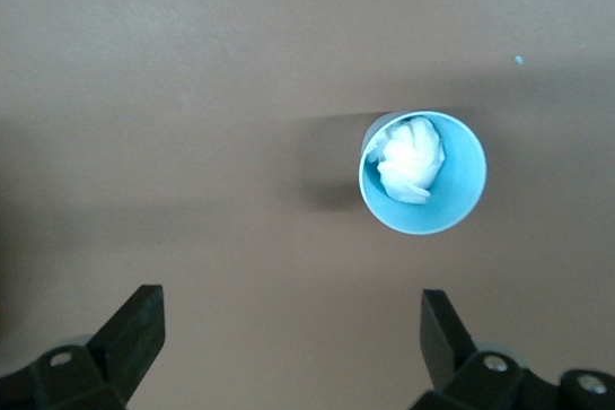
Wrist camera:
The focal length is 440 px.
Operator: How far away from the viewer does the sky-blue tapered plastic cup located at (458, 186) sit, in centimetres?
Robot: Approximately 29.3 cm
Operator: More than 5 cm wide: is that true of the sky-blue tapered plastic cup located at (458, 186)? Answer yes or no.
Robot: Yes
